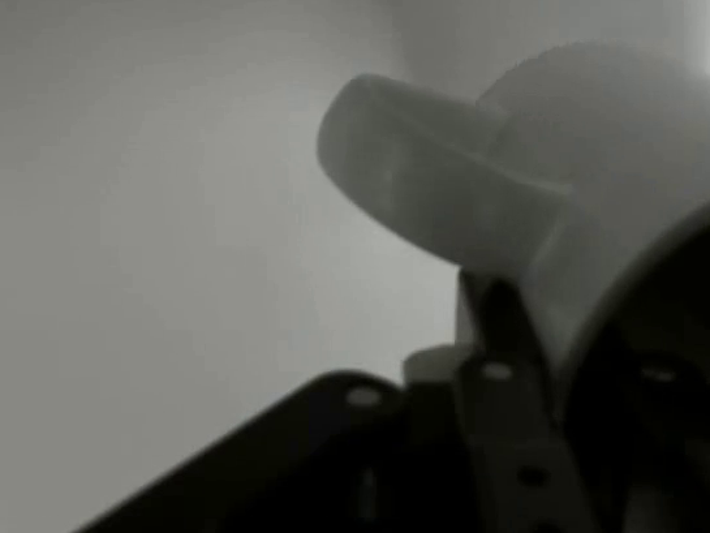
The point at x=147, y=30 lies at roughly 9.0 in from the camera.
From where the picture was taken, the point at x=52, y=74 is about 9.1 in away.
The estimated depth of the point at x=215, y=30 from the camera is 9.0 in.
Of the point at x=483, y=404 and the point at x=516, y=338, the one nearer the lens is the point at x=483, y=404.
